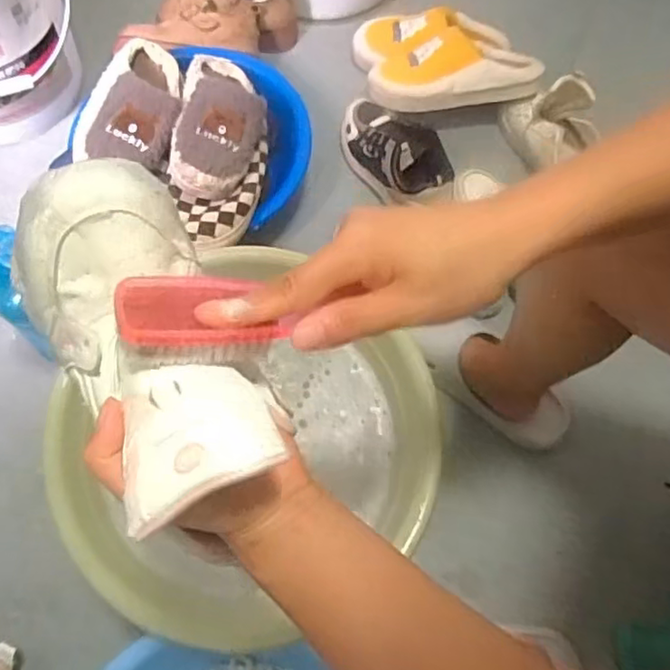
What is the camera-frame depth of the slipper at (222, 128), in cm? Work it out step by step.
Edges: (228, 60), (198, 199)
True size parallel to the image plane ≈ 19.0 cm
Size in the image = √((228 - 198)² + (199 - 60)²) = 142 px
Focal length ≈ 620 px
Distance from the camera = focal length × true size / size in the image = 620 × 19.0 / 142 = 83.0 cm
